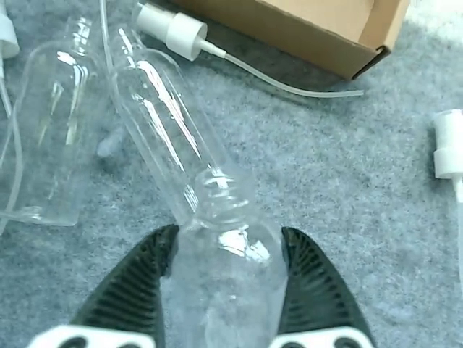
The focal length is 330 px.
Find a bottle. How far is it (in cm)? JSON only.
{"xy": [58, 101], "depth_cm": 17.8}
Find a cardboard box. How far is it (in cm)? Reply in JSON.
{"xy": [338, 40], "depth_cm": 18.0}
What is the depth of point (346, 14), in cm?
22.2
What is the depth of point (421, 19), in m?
0.231
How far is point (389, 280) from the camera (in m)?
0.203
